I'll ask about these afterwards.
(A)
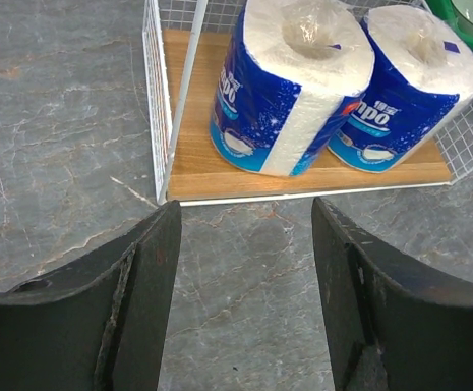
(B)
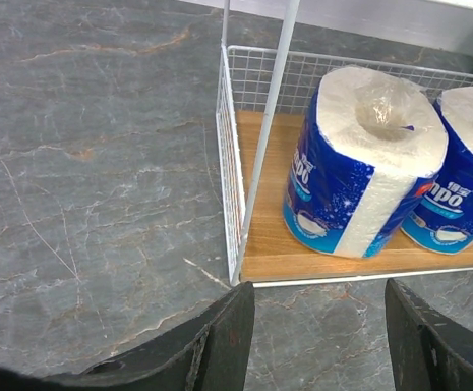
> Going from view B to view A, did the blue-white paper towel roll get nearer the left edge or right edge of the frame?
left edge
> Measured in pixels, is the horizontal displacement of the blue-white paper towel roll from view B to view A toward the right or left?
left
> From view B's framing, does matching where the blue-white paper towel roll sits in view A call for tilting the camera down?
yes
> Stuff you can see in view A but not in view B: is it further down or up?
down
